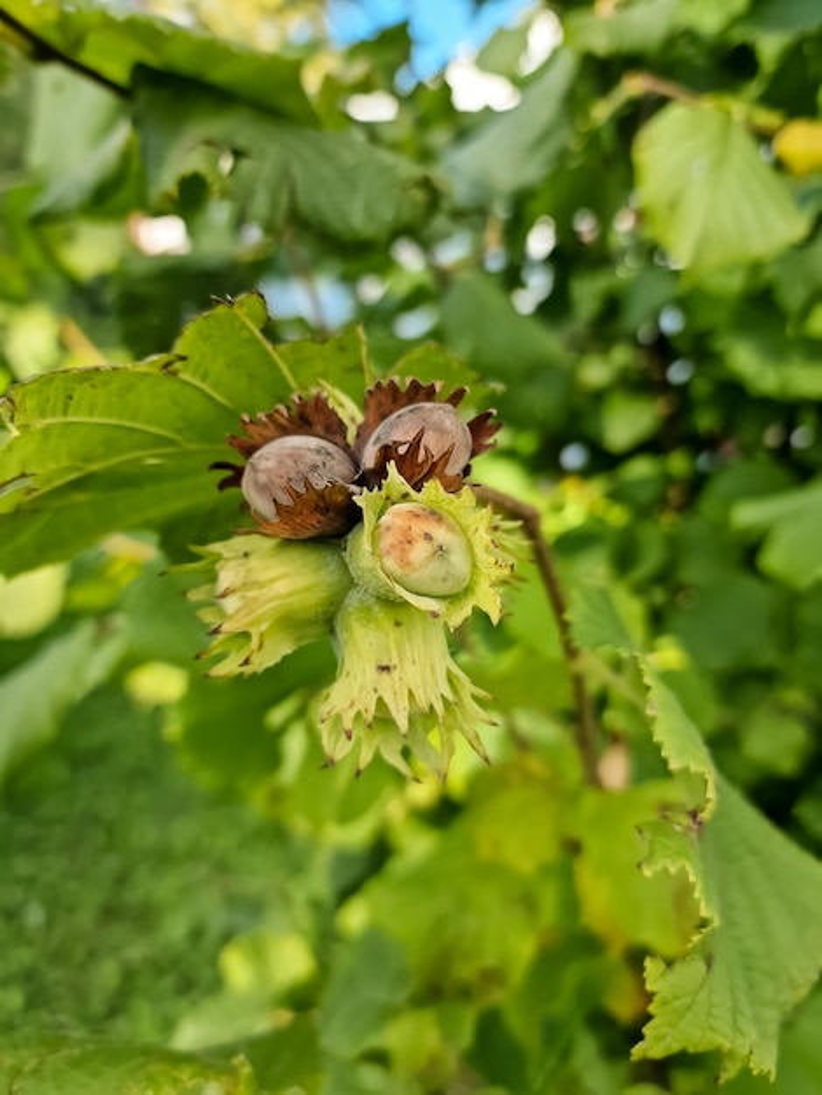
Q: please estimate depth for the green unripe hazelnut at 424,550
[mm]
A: about 255 mm
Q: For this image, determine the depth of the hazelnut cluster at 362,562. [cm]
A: about 26.7 cm
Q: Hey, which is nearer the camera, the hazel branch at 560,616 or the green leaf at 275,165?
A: the hazel branch
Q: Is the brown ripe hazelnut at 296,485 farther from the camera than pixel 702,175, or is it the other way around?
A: pixel 702,175
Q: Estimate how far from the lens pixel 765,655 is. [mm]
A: about 529 mm
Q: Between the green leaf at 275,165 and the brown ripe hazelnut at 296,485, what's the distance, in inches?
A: about 6.3 in
